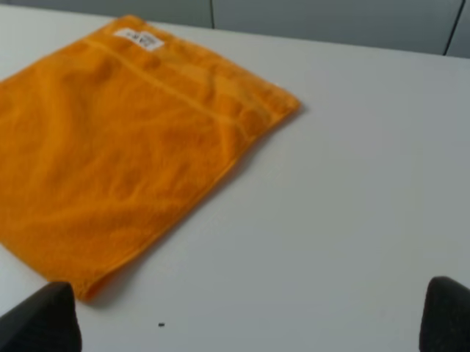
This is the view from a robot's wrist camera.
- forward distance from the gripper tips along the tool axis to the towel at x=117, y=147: 37.4 centimetres
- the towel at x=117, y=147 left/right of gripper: Left
